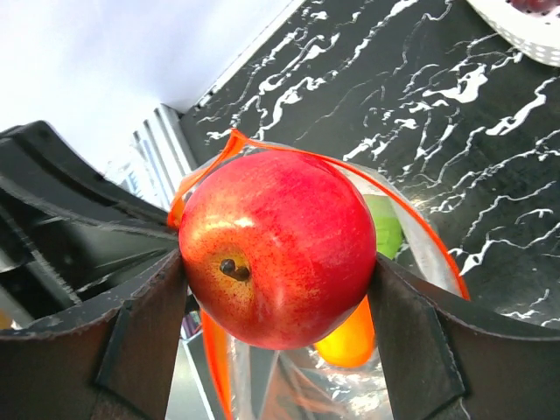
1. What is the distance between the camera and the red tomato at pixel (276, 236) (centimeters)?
10.5 cm
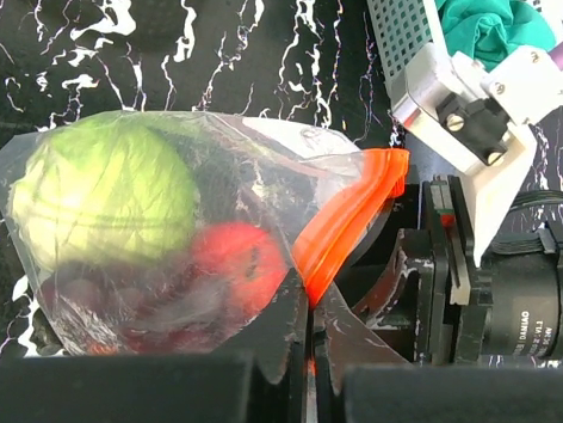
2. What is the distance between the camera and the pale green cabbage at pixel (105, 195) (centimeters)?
25.6 cm
